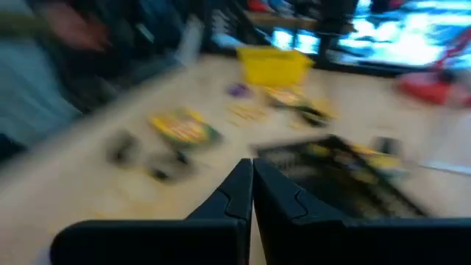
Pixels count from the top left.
The axial distance from the jaws to the black basket near column 321, row 173 is 17.1 cm.
According to the wrist camera, the black basket near column 321, row 173 sits relative to the claw's center line at 10.0 cm down.
The horizontal offset in the image from the tool tip to the black basket near column 321, row 173 is 10.0 cm to the right.
